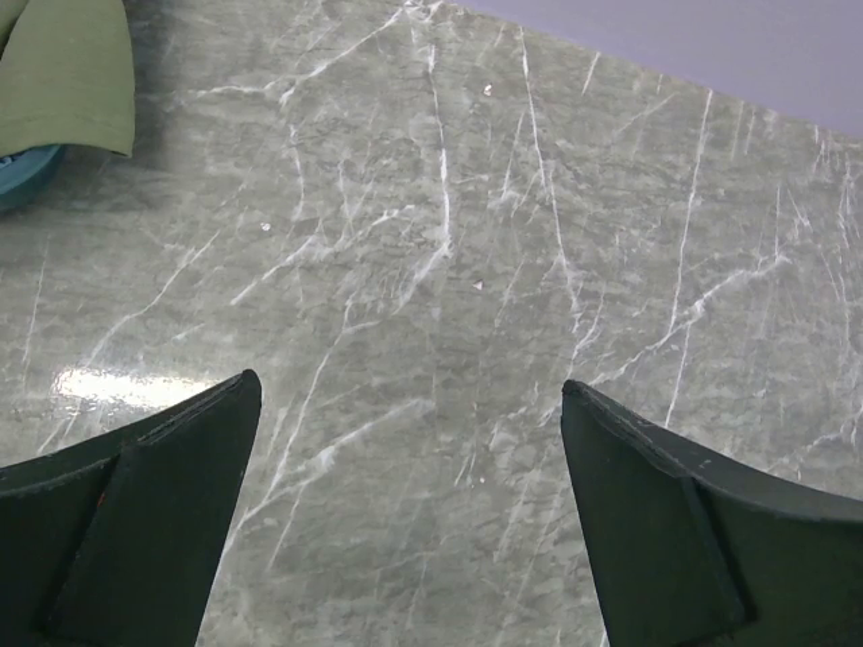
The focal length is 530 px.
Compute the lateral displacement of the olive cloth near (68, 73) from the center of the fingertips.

Just about 210 millimeters to the left.

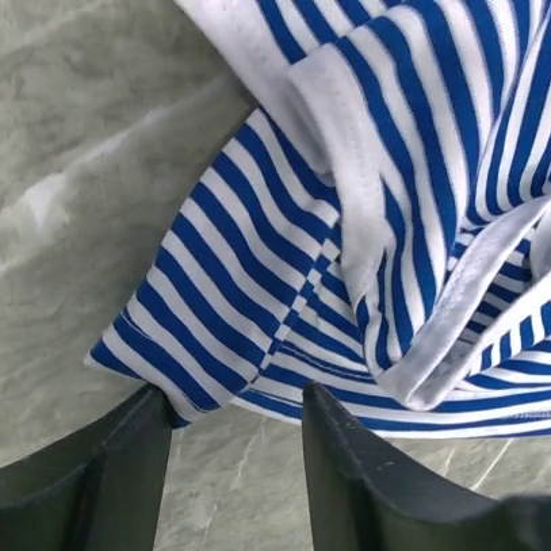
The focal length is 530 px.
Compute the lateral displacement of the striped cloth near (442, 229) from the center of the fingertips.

Just about 55 millimeters to the right.

